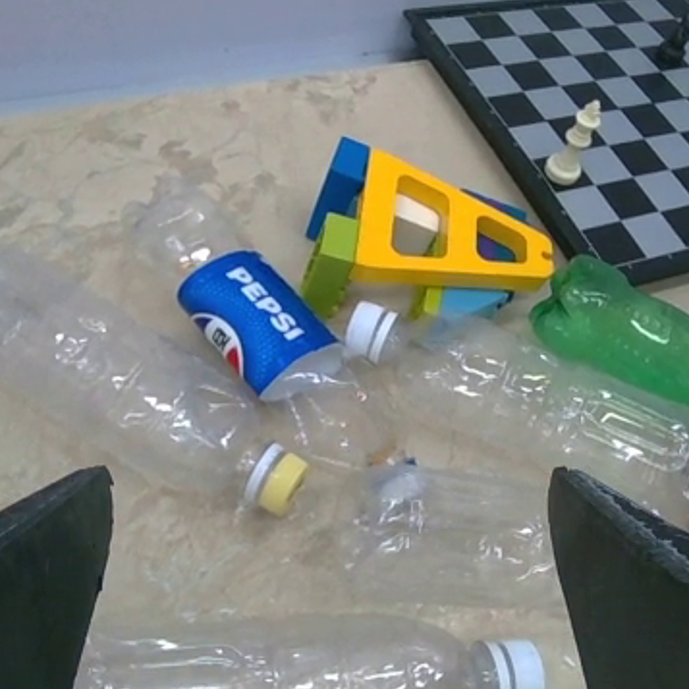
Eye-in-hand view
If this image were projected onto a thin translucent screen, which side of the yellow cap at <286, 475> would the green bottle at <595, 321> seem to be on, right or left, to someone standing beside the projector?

Right.

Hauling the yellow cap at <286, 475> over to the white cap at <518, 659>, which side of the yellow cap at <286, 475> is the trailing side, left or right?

Left.

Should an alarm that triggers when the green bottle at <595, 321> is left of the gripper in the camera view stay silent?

Yes.

